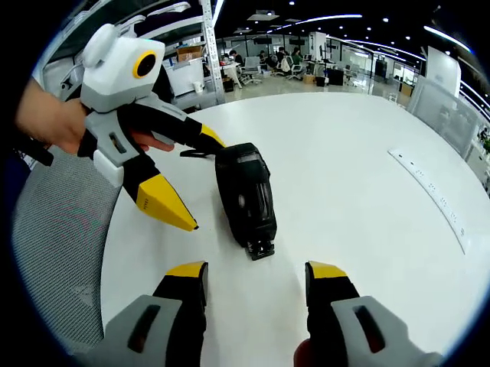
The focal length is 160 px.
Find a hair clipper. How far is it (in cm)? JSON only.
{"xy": [246, 199], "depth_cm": 13.3}
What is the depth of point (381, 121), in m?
0.356
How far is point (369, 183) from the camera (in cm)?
20.3
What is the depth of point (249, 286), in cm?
13.6
